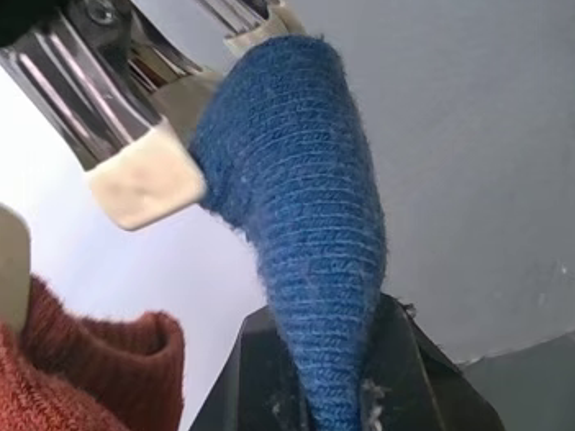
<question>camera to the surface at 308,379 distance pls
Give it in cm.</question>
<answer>~7.2 cm</answer>
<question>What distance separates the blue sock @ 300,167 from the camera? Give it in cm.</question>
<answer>~8.0 cm</answer>
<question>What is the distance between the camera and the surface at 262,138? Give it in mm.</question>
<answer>~83 mm</answer>
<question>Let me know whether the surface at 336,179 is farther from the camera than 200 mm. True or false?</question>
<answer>false</answer>
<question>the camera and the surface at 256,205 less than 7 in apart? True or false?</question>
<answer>true</answer>
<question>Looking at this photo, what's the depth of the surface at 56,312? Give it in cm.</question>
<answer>~9.9 cm</answer>
